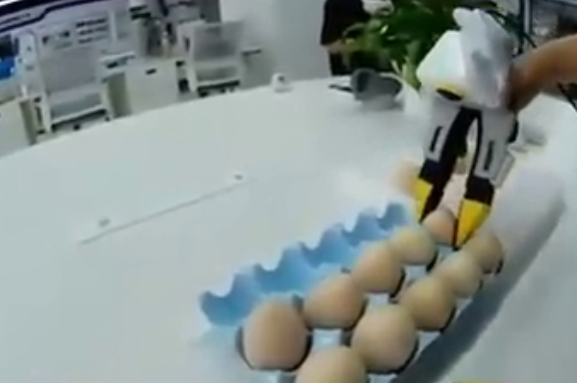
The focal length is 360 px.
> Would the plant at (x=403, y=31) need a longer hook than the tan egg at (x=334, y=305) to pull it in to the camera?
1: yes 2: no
1: yes
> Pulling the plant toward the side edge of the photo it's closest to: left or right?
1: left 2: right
2: right
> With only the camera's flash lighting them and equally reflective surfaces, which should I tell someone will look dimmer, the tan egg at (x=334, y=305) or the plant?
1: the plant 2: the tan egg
1: the plant
